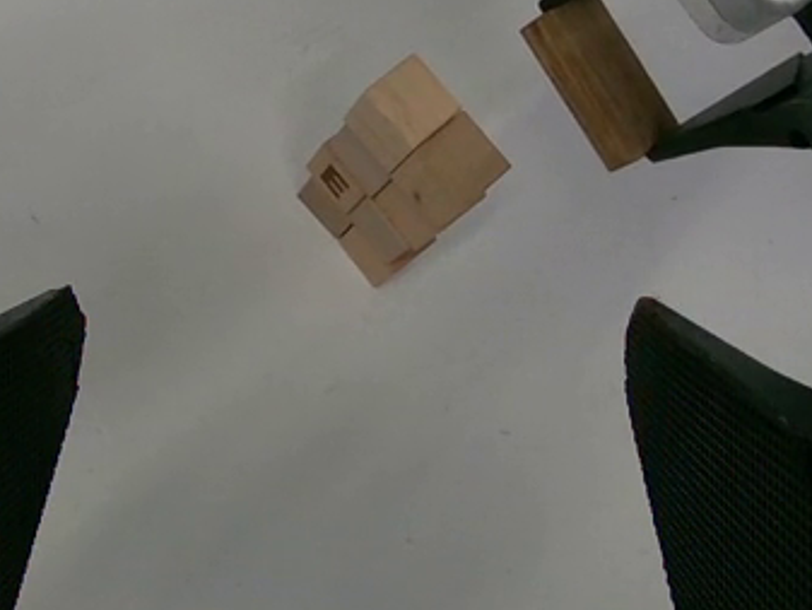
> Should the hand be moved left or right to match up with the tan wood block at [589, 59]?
right
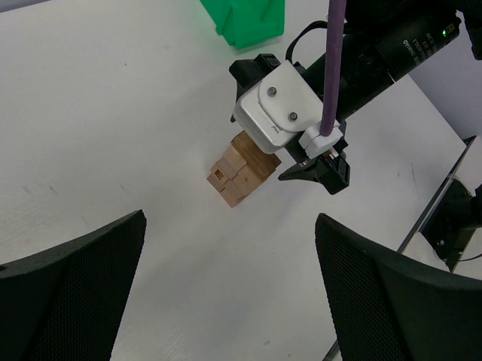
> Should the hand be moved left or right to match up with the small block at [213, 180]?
left
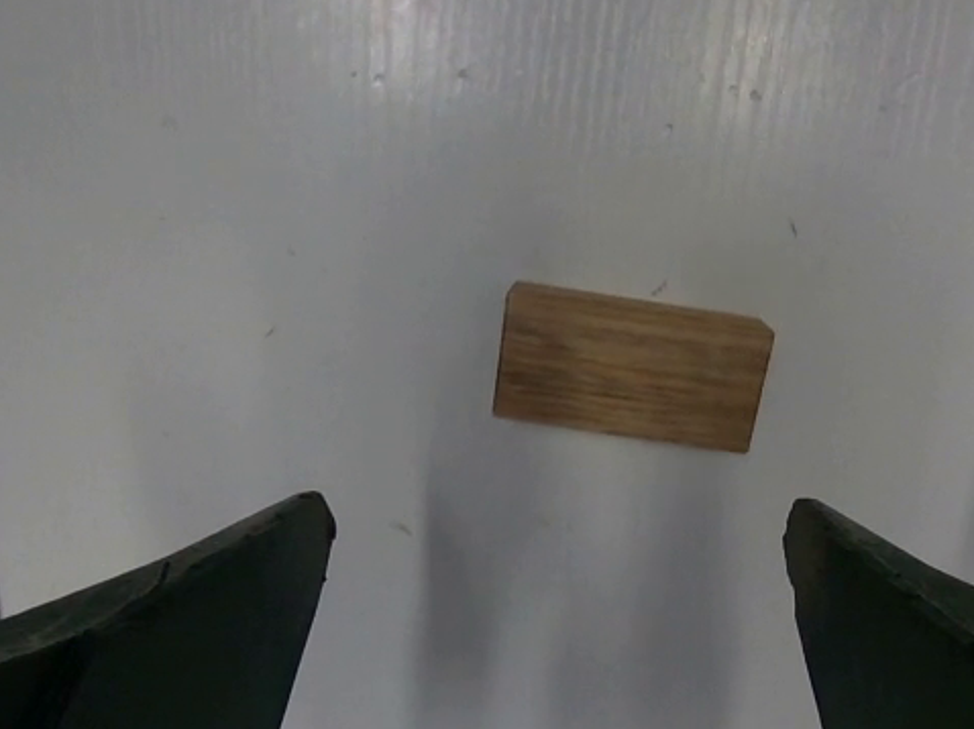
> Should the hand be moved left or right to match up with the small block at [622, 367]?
right
